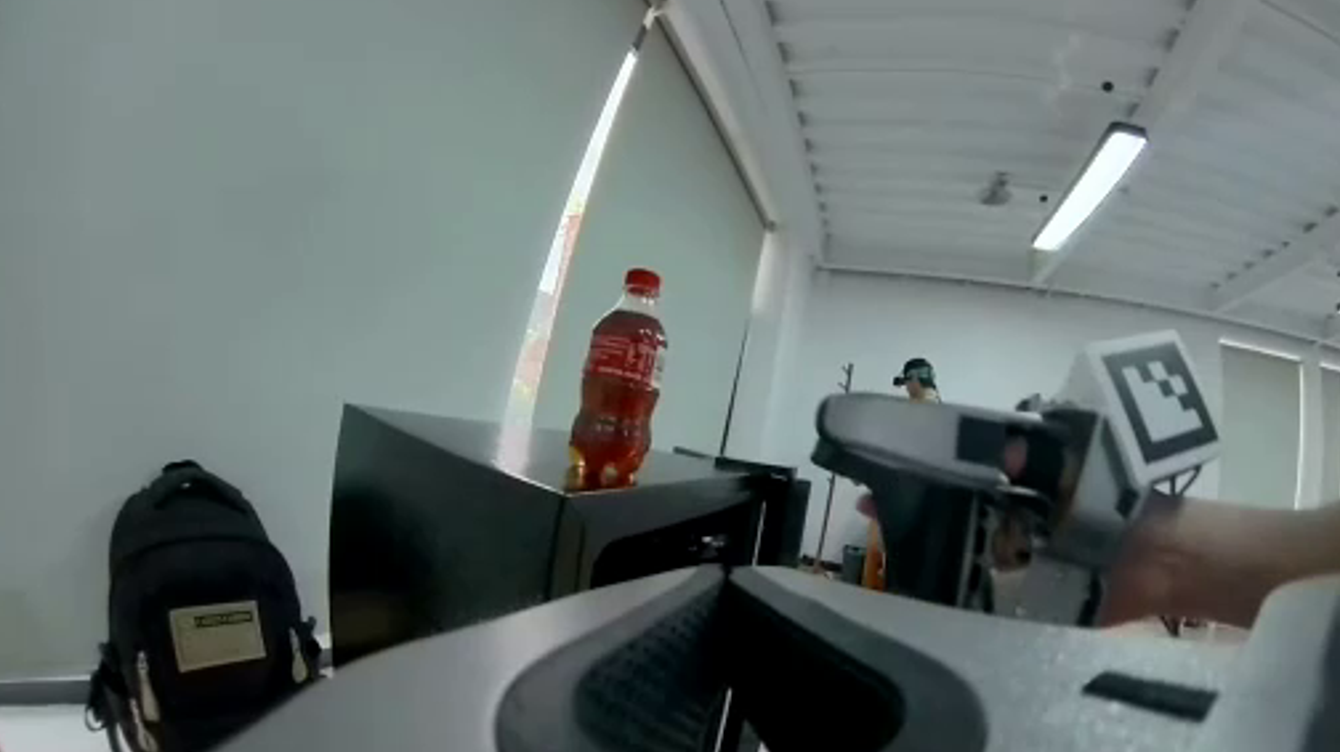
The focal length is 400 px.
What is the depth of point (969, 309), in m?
3.373
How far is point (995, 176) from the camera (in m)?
1.993
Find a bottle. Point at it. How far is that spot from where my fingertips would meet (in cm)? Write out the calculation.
Where the fingertips would meet: at (755, 559), depth ≈ 11.0 cm
Bottle: at (615, 378), depth ≈ 28.4 cm
Forward = object depth − fingertip depth = 28.4 − 11.0 = 17.4 cm
Right of the fingertips ≈ -8.9 cm
Down from the fingertips ≈ -5.1 cm
Total distance = √(forward² + right² + down²) = √(17.4² + (-8.9)² + (-5.1)²) = 20.2 cm
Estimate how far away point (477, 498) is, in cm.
21.7
